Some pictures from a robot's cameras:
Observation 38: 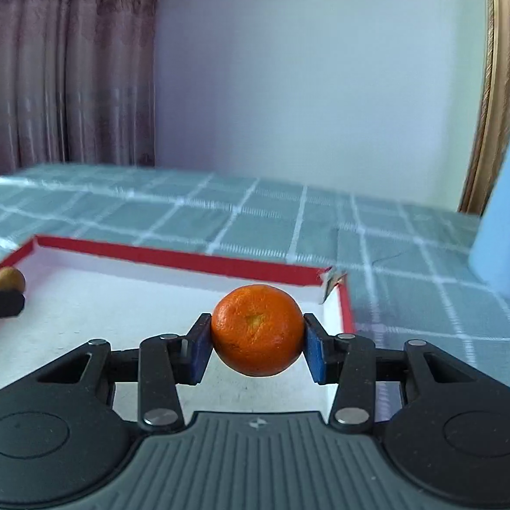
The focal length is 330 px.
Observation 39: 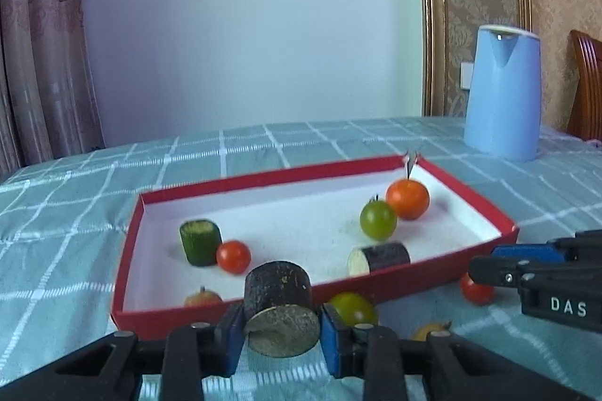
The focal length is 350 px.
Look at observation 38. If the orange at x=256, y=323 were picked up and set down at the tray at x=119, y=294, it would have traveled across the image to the left.
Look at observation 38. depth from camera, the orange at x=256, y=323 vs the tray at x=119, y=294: closer
